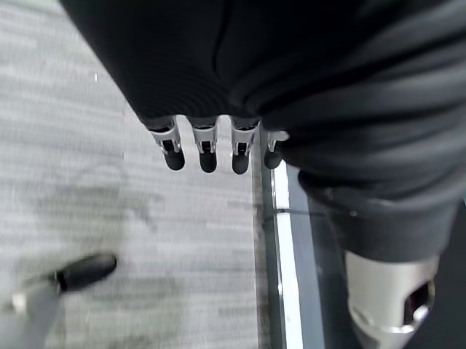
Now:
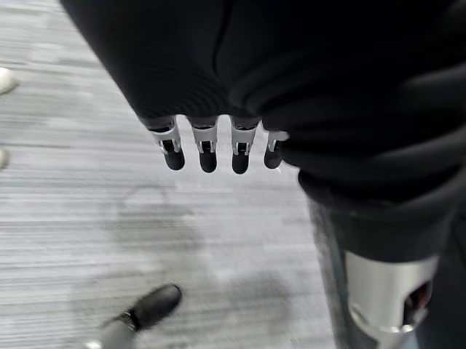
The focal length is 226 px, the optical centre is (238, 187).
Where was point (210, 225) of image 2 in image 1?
[155, 199]
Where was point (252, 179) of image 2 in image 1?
hidden
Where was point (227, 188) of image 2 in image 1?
hidden
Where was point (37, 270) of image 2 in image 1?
out of view
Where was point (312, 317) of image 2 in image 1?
[240, 290]
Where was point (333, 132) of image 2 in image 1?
on the gripper
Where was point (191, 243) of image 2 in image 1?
[133, 215]
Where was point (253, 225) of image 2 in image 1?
[198, 204]
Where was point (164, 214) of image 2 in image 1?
[107, 183]
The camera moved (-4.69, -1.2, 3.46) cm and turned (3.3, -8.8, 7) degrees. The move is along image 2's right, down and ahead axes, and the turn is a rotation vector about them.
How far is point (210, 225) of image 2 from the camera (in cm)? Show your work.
Match in image 1: (155, 199)
Lens distortion: small
With the camera's turn undone = (155, 199) rotated by (-3.3, 8.8, -7) degrees = (195, 219)
Parallax in x = 195 − 210 = -15 px
Pixels from centre = 195 − 238 = -43 px
Depth = (focal length × move right − pixels from centre × move ahead) ÷ parallax = (226 × (-4.69) − (-43) × 3.46) ÷ (-15) = (-1059.94 − (-148.78)) ÷ (-15) = -911.16 ÷ (-15) = 60.7 cm
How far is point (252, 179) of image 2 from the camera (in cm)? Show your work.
Match in image 1: hidden, so can't triangulate
Estimated depth ≈ 69.1 cm
